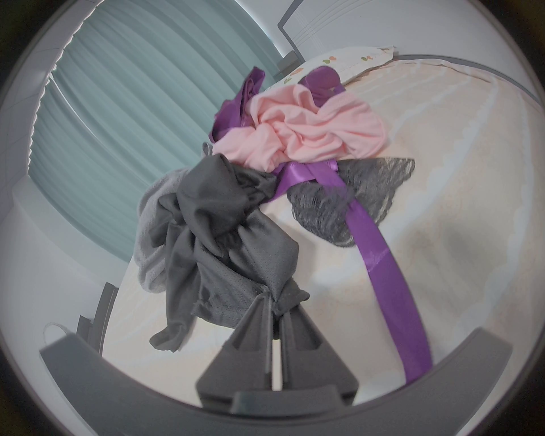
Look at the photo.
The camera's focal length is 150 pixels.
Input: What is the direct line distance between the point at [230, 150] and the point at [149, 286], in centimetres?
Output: 25.2 cm
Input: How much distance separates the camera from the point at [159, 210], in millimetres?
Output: 208 mm
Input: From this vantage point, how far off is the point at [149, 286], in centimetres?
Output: 18.7 cm
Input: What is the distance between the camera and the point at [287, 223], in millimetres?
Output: 141 mm
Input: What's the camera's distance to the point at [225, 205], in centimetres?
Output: 14.4 cm
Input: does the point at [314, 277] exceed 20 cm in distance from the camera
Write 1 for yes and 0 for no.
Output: 0
